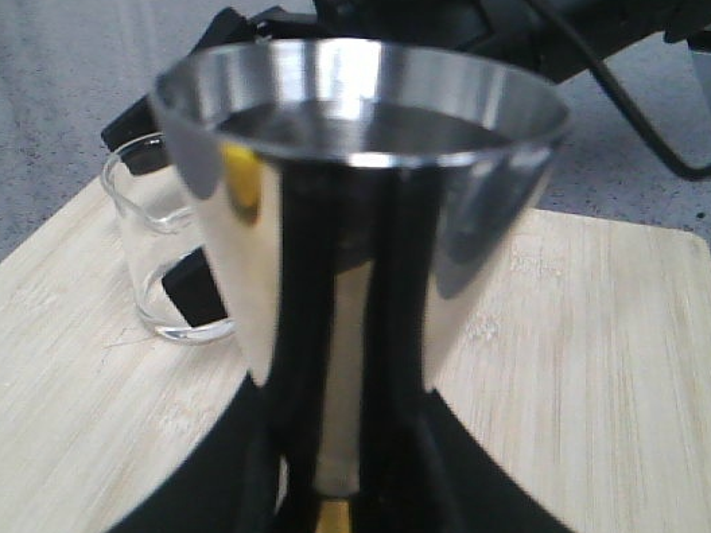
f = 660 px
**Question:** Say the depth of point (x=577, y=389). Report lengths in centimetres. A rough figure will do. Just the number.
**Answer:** 22

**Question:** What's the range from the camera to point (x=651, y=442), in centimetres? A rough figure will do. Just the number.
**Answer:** 21

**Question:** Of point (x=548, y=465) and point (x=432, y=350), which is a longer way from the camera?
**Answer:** point (x=548, y=465)

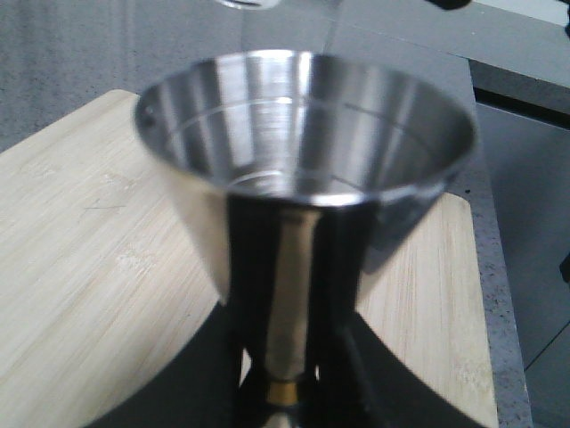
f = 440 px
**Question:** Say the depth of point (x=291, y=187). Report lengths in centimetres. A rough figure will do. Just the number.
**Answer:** 9

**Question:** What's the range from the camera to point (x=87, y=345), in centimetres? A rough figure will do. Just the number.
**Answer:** 17

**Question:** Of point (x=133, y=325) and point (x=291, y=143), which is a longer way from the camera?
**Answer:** point (x=133, y=325)

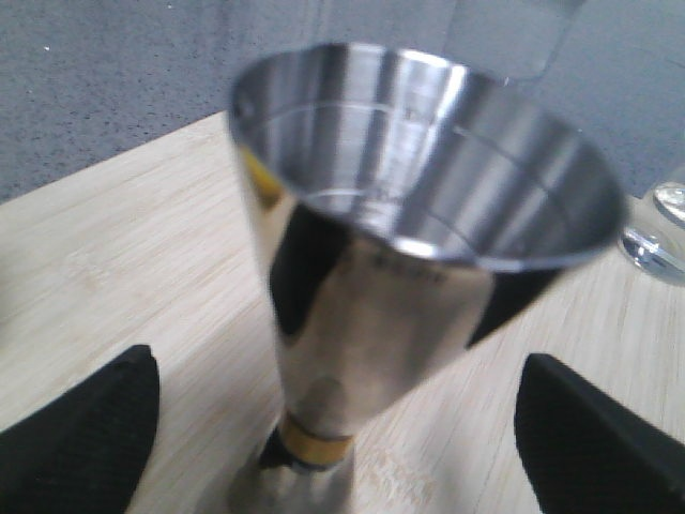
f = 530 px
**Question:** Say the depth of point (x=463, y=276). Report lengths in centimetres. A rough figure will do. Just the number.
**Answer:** 5

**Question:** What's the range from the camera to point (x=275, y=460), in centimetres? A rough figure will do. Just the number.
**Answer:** 10

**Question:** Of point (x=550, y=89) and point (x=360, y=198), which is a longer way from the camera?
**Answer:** point (x=550, y=89)

